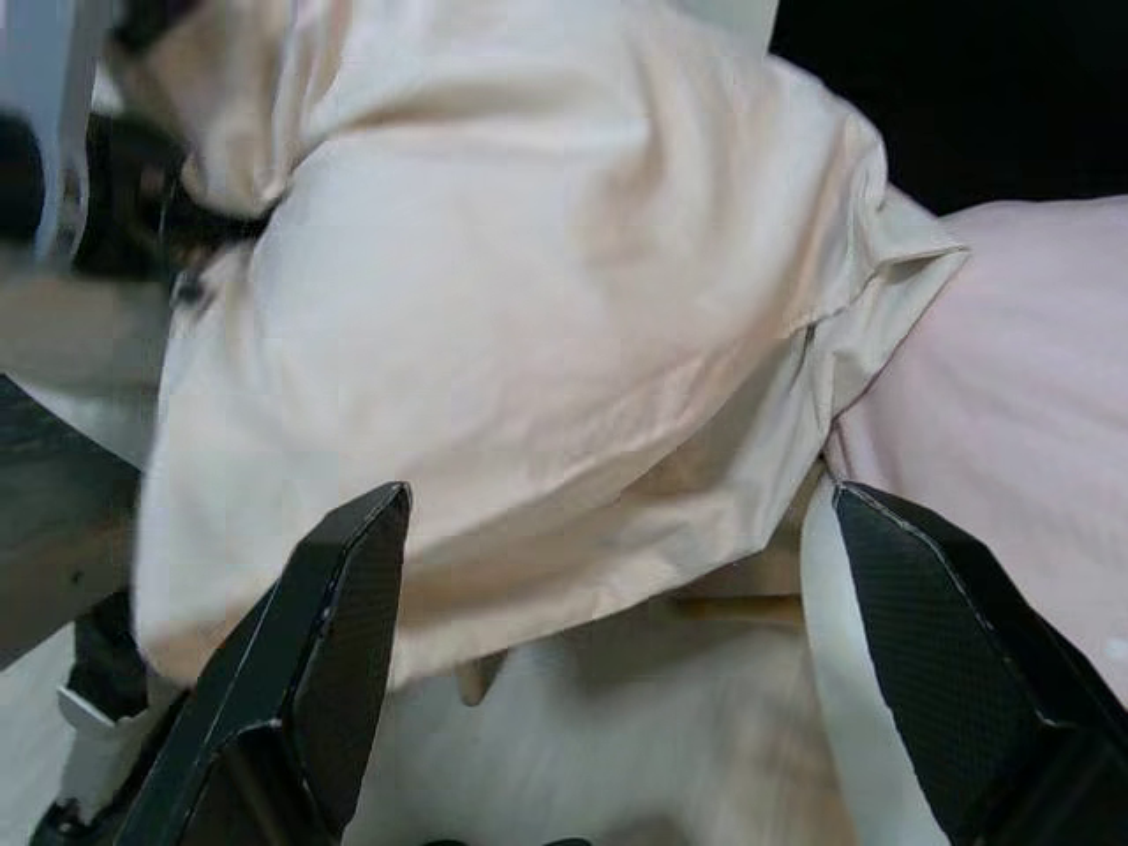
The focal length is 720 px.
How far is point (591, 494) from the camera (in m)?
0.27
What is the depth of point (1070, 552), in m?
0.25
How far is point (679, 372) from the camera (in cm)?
26.9
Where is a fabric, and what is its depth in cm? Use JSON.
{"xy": [586, 263], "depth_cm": 26.0}
